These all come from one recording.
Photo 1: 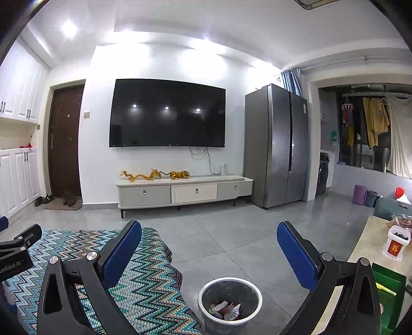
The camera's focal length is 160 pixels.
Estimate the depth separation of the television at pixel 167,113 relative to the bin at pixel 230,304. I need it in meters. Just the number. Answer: 1.29
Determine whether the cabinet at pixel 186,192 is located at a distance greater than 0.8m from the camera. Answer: yep
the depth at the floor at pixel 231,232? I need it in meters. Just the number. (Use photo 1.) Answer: 1.50
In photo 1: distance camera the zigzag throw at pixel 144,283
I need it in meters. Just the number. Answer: 0.31
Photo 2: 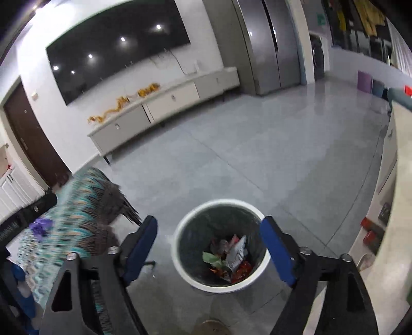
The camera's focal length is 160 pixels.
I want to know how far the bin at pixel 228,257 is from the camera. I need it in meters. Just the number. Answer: 0.45
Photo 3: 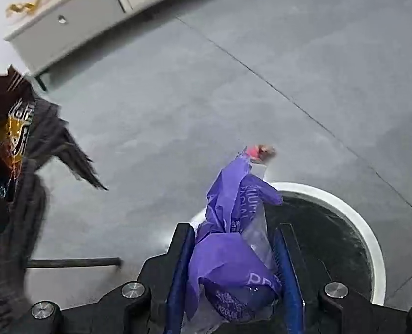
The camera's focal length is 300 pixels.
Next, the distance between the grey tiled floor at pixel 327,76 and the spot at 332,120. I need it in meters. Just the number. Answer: 0.20
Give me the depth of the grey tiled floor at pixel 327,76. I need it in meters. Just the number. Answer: 0.85
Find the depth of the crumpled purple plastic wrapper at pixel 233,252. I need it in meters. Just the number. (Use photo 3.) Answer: 0.09
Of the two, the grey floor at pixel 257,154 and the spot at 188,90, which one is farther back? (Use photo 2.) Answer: spot at 188,90
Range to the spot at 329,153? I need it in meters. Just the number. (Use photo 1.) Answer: 2.73
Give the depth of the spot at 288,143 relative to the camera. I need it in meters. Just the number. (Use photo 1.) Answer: 2.03
